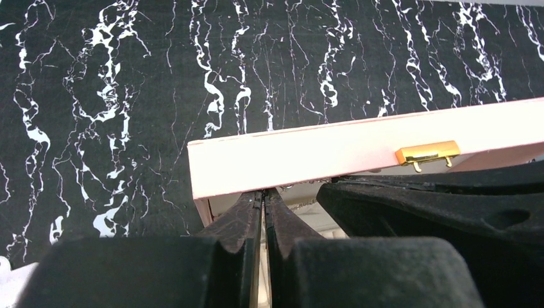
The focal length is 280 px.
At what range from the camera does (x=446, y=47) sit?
0.475m

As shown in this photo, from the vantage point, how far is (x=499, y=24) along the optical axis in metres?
0.508

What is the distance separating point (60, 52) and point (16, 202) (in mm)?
198

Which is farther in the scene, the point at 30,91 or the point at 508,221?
the point at 30,91

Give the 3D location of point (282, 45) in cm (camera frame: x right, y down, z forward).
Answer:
(2.4, -16.9, 42.1)

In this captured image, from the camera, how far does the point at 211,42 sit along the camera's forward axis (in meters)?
0.403

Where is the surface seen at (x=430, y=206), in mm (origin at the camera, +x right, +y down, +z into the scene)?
(51, 16, 86)

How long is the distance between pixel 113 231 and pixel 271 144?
28.7 centimetres

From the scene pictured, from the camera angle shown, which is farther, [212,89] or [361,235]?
[212,89]

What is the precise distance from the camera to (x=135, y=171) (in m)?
0.345

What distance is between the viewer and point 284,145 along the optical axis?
0.127 meters

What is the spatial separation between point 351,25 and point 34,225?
1.708 feet

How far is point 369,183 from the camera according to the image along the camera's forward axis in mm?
118

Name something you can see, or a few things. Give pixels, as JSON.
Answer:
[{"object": "thin silvery chain", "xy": [288, 187]}]

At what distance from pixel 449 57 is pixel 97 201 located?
22.87 inches

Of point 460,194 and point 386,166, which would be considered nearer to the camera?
point 460,194

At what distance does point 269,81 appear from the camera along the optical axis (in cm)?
40.4

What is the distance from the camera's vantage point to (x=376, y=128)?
136mm
